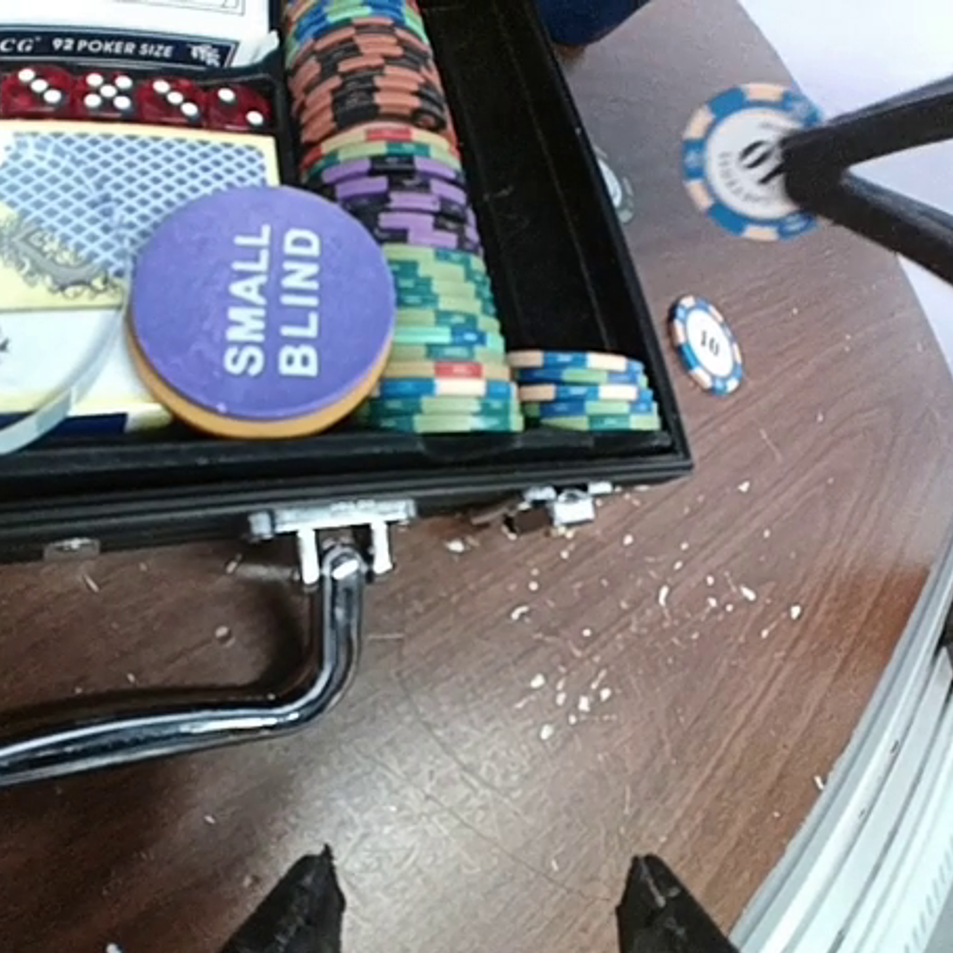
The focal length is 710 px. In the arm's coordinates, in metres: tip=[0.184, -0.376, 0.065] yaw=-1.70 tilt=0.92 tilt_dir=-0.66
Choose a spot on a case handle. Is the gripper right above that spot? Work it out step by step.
Case handle: pixel (122, 729)
Going straight down, the gripper lands at: (333, 845)
Offset right in the image ≈ -0.046 m
Offset up in the image ≈ 0.021 m
Image right, in the arm's axes = (cos(yaw), sin(yaw)) = (cos(-1.70), sin(-1.70)) = (-0.129, -0.992)
Image up, in the arm's axes = (-sin(yaw), cos(yaw)) = (0.992, -0.129)
Move = offset right * image right + offset up * image up = -0.046 * (-0.129, -0.992) + 0.021 * (0.992, -0.129) = (0.027, 0.043) m
Goal = tip + move = (0.184, -0.376) + (0.027, 0.043) = (0.211, -0.333) m
Length of the move = sqrt(0.027^2 + 0.043^2) = 0.051 m
Lined up (within 0.02 m)? 0.051 >= 0.02, so no
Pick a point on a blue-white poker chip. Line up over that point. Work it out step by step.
Blue-white poker chip: pixel (733, 135)
Going straight down, the gripper lands at: (333, 845)
Offset right in the image ≈ 0.049 m
Offset up in the image ≈ 0.155 m
Image right, in the arm's axes = (cos(yaw), sin(yaw)) = (cos(-1.70), sin(-1.70)) = (-0.129, -0.992)
Image up, in the arm's axes = (-sin(yaw), cos(yaw)) = (0.992, -0.129)
Move = offset right * image right + offset up * image up = 0.049 * (-0.129, -0.992) + 0.155 * (0.992, -0.129) = (0.147, -0.069) m
Goal = tip + move = (0.184, -0.376) + (0.147, -0.069) = (0.331, -0.445) m
Length of the move = sqrt(0.147^2 + (-0.069)^2) = 0.162 m
Lined up before the move (within 0.02 m)? 0.162 >= 0.02, so no
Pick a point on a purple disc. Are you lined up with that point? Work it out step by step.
Purple disc: pixel (261, 309)
Going straight down, the gripper lands at: (333, 845)
Offset right in the image ≈ -0.037 m
Offset up in the image ≈ 0.091 m
Image right, in the arm's axes = (cos(yaw), sin(yaw)) = (cos(-1.70), sin(-1.70)) = (-0.129, -0.992)
Image up, in the arm's axes = (-sin(yaw), cos(yaw)) = (0.992, -0.129)
Move = offset right * image right + offset up * image up = -0.037 * (-0.129, -0.992) + 0.091 * (0.992, -0.129) = (0.095, 0.025) m
Goal = tip + move = (0.184, -0.376) + (0.095, 0.025) = (0.279, -0.351) m
Length of the move = sqrt(0.095^2 + 0.025^2) = 0.098 m
Lined up (within 0.02 m)? 0.098 >= 0.02, so no
